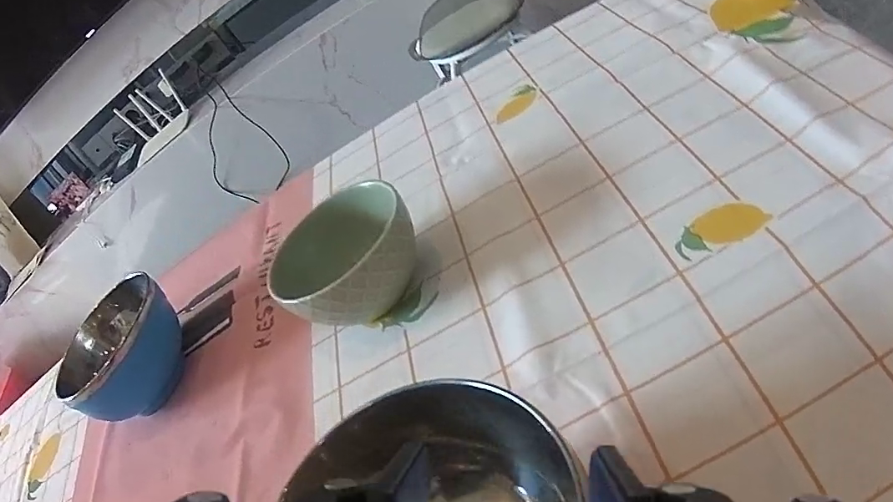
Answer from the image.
> In this image, is the green bowl near x=347, y=280 narrower than 200 millimeters? Write 1 for yes and 0 for no.
1
